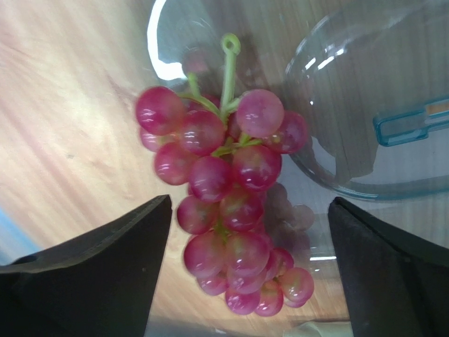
Prompt: In image terms, is the tub located at 445,175 left of the end effector? Answer yes or no.
Response: No

Prompt: Forward distance along the gripper's axis, fingertips to the tub located at 445,175?
Response: About 0.006 m

Prompt: How much lateral travel brings the tool tip in line with the grapes located at 224,175?
Response: 0.009 m left

